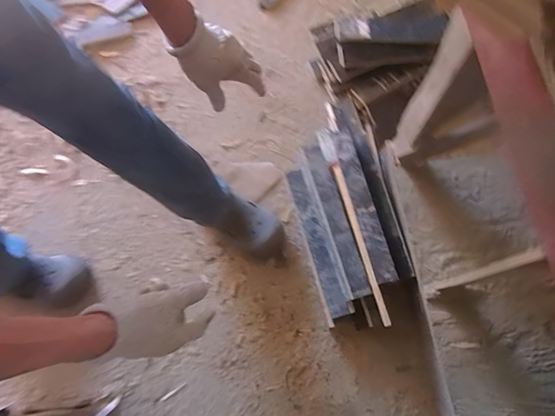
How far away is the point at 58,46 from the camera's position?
47.7 centimetres

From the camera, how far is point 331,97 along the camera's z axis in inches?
42.23

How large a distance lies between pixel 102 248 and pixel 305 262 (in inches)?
20.69

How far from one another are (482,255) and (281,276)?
0.465 m

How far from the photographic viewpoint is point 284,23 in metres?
1.187

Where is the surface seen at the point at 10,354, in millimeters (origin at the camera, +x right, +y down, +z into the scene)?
(-218, 120, 318)

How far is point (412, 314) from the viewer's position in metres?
0.849

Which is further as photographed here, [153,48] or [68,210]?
[153,48]

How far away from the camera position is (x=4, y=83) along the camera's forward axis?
1.516 feet

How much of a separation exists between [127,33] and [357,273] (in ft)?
3.422

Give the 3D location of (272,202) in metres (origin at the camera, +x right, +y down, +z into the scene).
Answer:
(-0.011, -0.015, 0.991)

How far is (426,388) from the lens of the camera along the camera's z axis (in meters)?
0.805

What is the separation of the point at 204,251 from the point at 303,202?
283 mm

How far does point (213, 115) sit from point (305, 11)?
1.518 ft

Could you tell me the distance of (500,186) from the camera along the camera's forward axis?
0.798 metres

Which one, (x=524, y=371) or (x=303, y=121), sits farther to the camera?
(x=303, y=121)

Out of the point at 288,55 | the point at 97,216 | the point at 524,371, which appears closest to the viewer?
the point at 524,371

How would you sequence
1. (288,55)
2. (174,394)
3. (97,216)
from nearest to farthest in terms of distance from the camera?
(174,394), (97,216), (288,55)

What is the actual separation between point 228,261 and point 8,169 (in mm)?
688

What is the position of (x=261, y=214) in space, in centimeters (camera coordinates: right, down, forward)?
(-3.7, 1.6, 92.6)

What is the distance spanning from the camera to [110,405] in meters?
0.829

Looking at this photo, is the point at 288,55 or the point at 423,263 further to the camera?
the point at 288,55

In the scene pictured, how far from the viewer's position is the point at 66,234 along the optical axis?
3.271 ft
